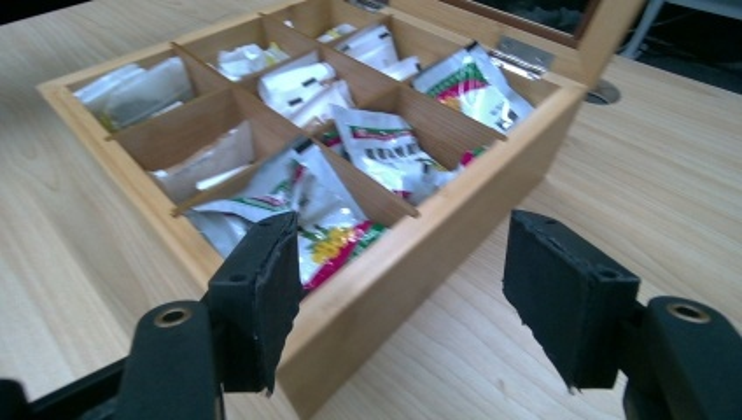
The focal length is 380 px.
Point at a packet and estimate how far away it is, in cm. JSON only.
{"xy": [387, 154], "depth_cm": 20.8}
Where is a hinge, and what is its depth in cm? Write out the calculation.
Pixel: (517, 56)
Edges: (497, 49), (547, 69)
Span in pixels = √((547 − 497)² + (69 − 49)²) = 54 px
Physical span ≈ 3.5 cm
Distance = focal length × physical span ÷ span in pixels = 380 × 3.5 ÷ 54 = 24.6 cm
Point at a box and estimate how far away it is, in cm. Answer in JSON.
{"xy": [354, 310], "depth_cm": 14.0}
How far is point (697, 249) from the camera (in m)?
0.239
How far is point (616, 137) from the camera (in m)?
0.311
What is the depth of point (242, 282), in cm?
6.6
